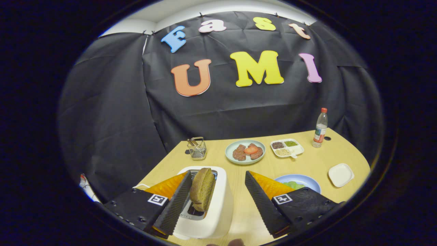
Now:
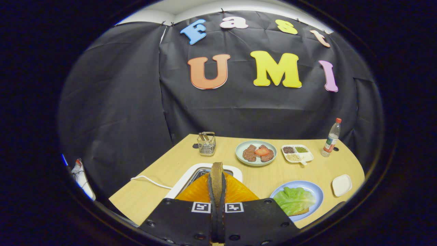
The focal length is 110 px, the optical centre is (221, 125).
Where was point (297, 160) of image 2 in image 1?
[287, 154]
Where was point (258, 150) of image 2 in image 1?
[247, 149]
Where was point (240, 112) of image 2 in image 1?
[227, 114]
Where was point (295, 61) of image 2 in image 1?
[275, 58]
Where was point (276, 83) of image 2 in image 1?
[258, 82]
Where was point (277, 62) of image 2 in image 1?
[257, 61]
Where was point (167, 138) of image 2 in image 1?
[161, 147]
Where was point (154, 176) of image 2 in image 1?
[152, 183]
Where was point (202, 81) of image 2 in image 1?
[187, 88]
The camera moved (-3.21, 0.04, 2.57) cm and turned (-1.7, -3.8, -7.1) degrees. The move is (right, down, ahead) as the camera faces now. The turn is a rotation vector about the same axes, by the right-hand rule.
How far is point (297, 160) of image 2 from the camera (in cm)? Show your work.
In image 1: (287, 154)
Lens distortion: too large to triangulate
Estimated depth ≈ 39.4 cm
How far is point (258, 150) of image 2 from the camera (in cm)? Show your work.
In image 1: (247, 149)
Lens distortion: too large to triangulate
Estimated depth ≈ 51.8 cm
